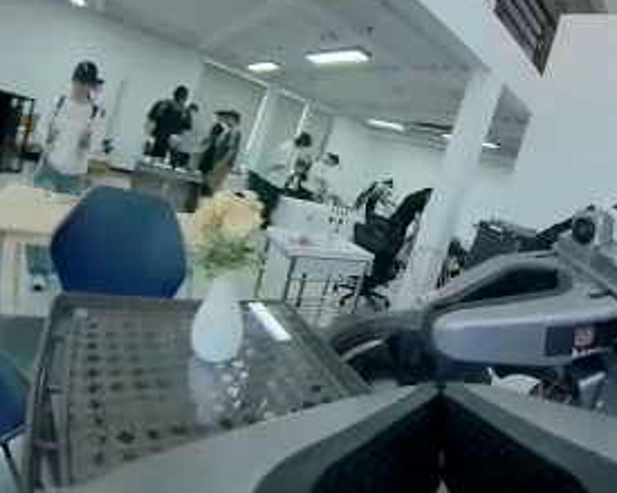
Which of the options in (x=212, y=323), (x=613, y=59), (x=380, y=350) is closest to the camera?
(x=212, y=323)

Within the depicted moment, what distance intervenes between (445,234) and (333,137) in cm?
331.7

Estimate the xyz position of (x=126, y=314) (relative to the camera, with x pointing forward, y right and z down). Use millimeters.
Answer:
(853, -451, 166)

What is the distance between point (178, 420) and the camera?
577 mm

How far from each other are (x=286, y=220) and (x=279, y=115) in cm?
186.0

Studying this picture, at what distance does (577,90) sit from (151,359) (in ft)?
13.170

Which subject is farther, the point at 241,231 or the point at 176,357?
the point at 176,357

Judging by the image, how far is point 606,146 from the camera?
2.344 metres

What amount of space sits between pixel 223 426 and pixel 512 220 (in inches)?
136.02

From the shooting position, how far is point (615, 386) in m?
0.136

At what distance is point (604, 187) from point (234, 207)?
3420 mm

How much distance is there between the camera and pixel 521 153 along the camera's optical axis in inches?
120.11

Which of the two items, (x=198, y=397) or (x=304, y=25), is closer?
(x=198, y=397)

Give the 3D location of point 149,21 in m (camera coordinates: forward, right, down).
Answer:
(5.103, -2.863, -3.543)

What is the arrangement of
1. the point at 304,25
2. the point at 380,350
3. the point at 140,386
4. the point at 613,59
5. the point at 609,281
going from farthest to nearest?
1. the point at 304,25
2. the point at 613,59
3. the point at 380,350
4. the point at 140,386
5. the point at 609,281

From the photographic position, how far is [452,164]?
2.822 meters

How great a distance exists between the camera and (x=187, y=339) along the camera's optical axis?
82.4 centimetres

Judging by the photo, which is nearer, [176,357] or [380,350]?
[176,357]

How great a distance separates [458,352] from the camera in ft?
0.499

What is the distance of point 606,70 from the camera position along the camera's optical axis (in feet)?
7.521

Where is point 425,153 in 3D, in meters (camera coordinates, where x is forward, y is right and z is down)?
(5.125, 1.822, -1.523)

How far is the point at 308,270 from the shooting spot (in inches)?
98.15

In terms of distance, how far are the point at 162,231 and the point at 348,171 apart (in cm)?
463.2
